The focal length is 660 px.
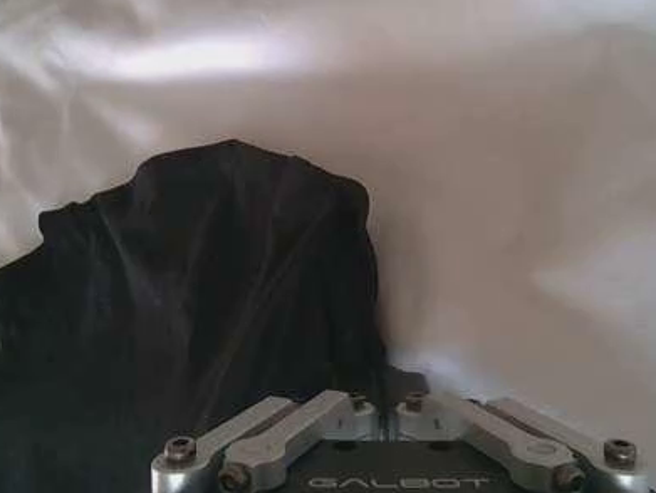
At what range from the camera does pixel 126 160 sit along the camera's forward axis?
412 millimetres

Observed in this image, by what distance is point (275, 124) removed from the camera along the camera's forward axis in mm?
321

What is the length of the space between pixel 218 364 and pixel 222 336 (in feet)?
0.046

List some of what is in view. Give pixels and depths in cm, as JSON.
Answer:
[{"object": "black T-shirt", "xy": [217, 279], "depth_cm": 29.8}]

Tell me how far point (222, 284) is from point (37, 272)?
187mm

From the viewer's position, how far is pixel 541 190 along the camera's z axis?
0.207m

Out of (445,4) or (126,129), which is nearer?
(445,4)

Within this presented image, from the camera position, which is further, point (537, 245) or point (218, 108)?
point (218, 108)

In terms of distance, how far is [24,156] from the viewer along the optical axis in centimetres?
52.5

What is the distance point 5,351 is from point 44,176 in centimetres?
13.7

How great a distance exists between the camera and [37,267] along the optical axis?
426 millimetres

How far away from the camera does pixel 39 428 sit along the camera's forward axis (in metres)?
0.342

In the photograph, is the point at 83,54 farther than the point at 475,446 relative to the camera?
Yes

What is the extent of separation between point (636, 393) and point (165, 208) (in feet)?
0.831

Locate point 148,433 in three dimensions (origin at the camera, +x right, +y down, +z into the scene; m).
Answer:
(-0.076, 0.079, 0.280)

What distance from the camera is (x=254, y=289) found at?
272 mm

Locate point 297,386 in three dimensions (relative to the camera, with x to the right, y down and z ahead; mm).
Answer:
(-11, 50, 235)

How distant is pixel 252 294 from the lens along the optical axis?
0.271 m
